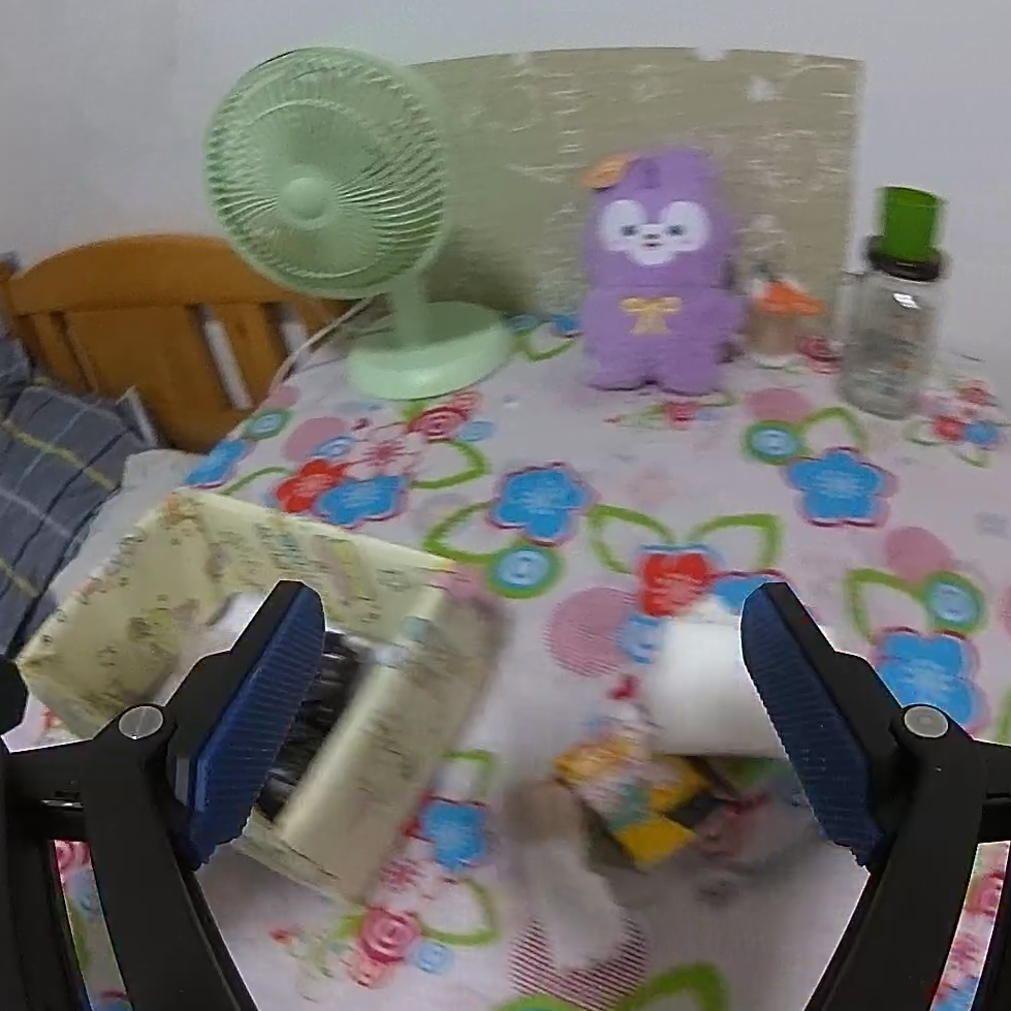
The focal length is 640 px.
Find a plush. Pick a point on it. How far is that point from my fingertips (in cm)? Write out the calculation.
Where the fingertips would meet: pixel (536, 597), depth ≈ 12.9 cm
Plush: pixel (659, 314), depth ≈ 51.5 cm
Forward = object depth − fingertip depth = 51.5 − 12.9 = 38.6 cm
Right of the fingertips ≈ 10.5 cm
Down from the fingertips ≈ -12.6 cm
Total distance = √(forward² + right² + down²) = √(38.6² + 10.5² + (-12.6)²) = 41.9 cm
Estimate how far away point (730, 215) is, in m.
0.57
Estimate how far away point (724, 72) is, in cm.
49.7
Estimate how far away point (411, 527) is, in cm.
44.3
